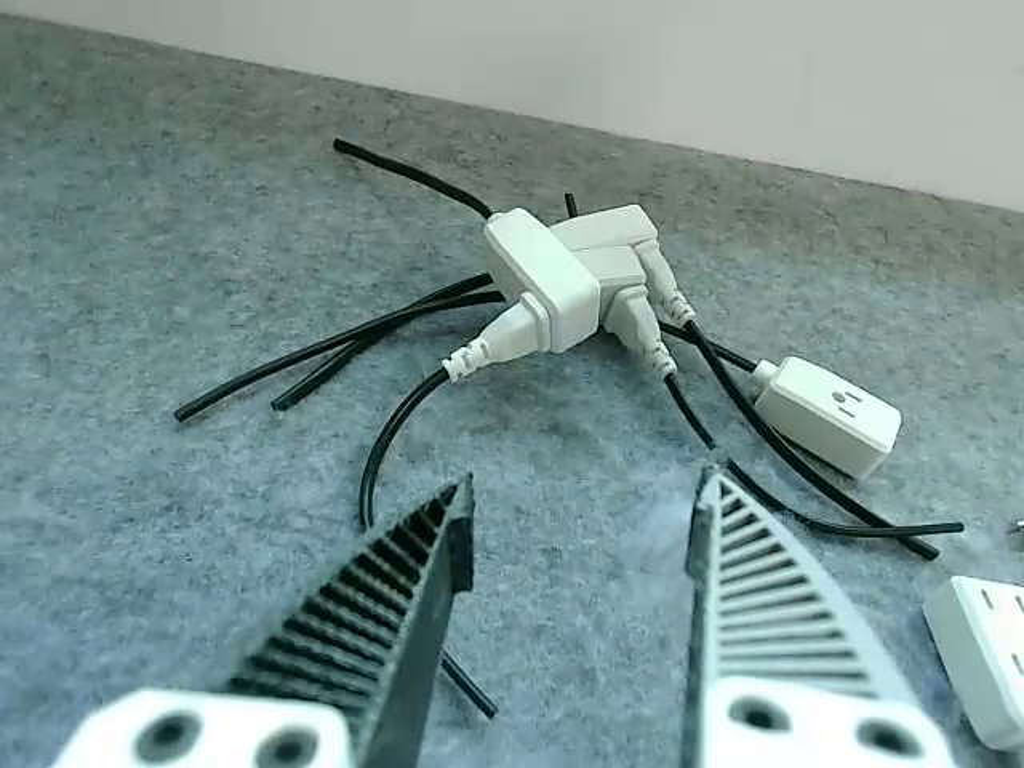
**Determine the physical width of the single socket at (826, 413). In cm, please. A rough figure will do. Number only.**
3

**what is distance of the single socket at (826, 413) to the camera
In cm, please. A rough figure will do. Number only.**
26

